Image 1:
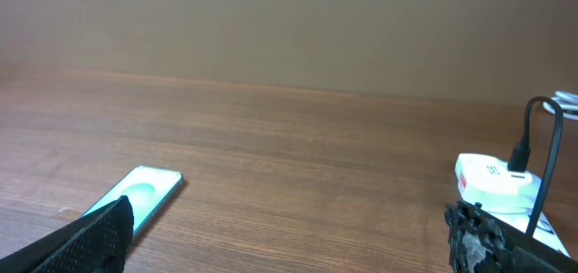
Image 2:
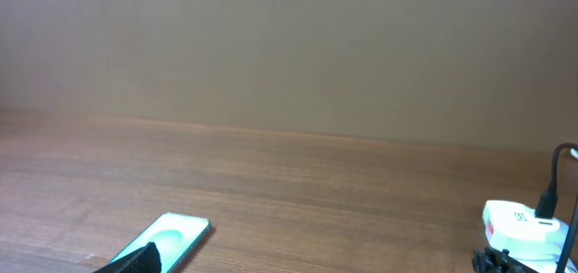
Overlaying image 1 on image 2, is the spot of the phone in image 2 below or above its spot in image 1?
Below
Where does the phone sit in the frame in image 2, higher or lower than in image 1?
Lower
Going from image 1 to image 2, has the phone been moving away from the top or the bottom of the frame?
The top
